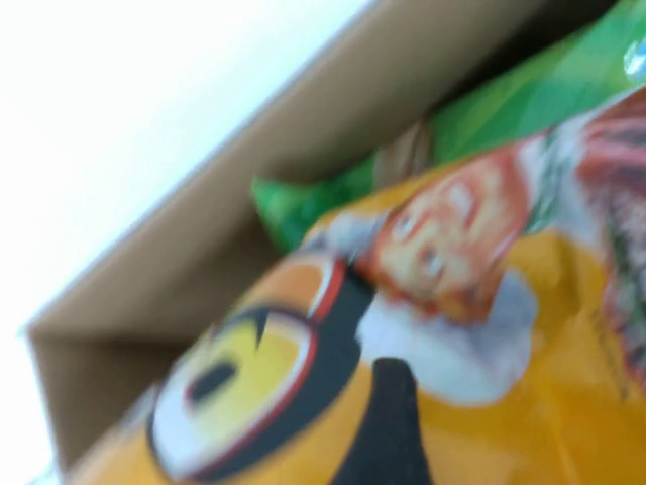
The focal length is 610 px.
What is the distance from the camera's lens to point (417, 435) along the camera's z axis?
3.30 inches

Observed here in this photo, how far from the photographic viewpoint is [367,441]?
82 millimetres

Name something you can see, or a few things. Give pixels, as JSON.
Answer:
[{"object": "green bag", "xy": [506, 110]}]
